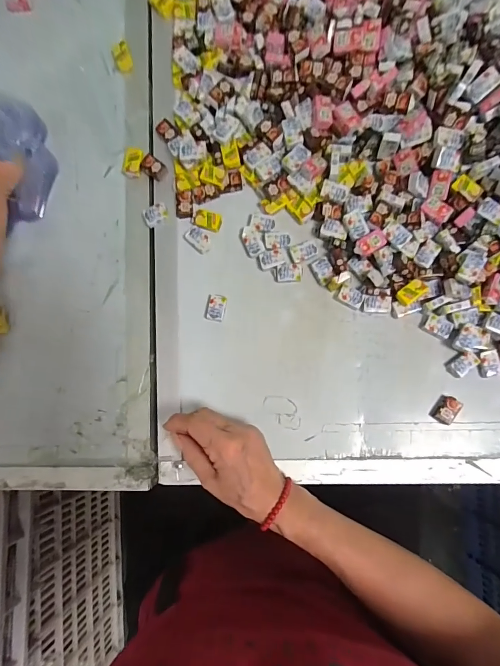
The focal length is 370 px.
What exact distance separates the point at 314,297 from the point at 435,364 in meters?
0.139

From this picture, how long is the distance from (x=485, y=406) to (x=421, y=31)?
0.356 m

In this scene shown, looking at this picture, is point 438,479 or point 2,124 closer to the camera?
point 438,479

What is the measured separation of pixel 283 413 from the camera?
0.370m

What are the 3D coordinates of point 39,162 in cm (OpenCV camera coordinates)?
(-21.6, -16.8, 41.3)

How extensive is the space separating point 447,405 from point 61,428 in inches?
15.67

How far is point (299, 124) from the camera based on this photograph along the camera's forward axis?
40.1 centimetres

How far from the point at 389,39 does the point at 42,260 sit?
0.404m

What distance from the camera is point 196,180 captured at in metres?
0.414

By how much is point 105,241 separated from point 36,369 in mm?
157

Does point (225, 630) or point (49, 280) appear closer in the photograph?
point (225, 630)

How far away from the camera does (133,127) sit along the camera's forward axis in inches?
17.45

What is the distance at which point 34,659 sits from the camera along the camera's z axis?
0.596m

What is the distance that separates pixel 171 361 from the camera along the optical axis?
38.8 cm

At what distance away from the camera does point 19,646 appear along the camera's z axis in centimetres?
50.6

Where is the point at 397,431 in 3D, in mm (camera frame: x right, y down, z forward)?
(147, 101, 359)

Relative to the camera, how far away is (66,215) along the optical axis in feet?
1.419

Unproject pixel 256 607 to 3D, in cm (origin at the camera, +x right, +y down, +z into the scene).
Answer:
(0.5, 22.8, 27.2)

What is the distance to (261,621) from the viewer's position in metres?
0.248

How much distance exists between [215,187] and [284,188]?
0.072 metres

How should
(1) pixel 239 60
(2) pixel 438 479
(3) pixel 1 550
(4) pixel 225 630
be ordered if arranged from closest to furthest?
1. (4) pixel 225 630
2. (2) pixel 438 479
3. (1) pixel 239 60
4. (3) pixel 1 550

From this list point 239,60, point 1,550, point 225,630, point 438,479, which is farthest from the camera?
point 1,550

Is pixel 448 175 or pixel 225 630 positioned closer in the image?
pixel 225 630
